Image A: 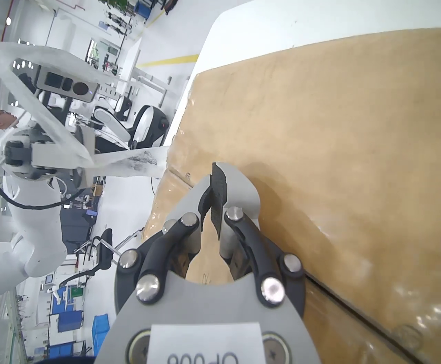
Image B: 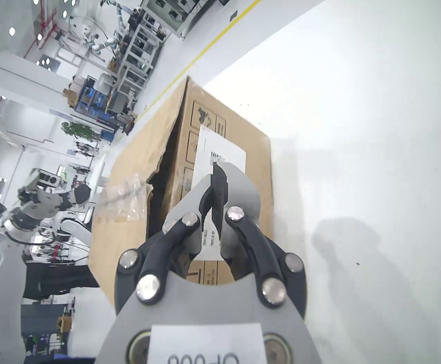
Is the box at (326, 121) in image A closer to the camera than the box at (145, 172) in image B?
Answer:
yes
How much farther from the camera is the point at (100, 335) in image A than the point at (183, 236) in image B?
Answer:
218 cm
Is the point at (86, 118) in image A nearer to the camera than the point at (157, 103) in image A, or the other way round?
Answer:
the point at (86, 118) in image A
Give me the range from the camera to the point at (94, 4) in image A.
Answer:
approximately 457 cm
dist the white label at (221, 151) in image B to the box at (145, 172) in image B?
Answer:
approximately 8 cm
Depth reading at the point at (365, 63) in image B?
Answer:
approximately 19 cm
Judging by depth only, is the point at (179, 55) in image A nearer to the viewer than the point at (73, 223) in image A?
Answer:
yes
